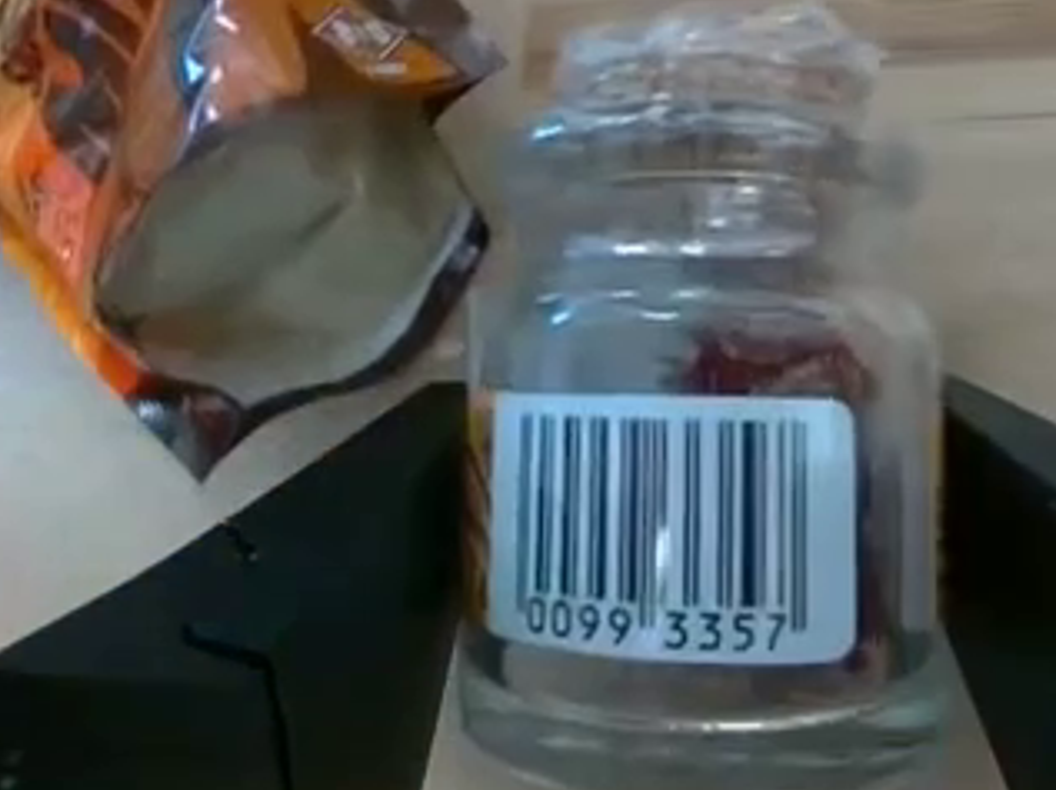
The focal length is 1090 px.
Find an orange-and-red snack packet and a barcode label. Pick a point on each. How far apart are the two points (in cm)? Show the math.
Orange-and-red snack packet: at (221, 241), depth: about 10.2 cm
Barcode label: at (671, 498), depth: about 7.4 cm
Difference in the image plane: about 4.5 cm
Depth difference = 10.2 - 7.4 = 2.8 cm
Distance = sqrt(difference in the image plane^2 + depth difference^2) = sqrt(4.5^2 + 2.8^2) = 5.3 cm
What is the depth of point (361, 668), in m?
0.071
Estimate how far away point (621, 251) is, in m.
0.081
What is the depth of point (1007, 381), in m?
0.099
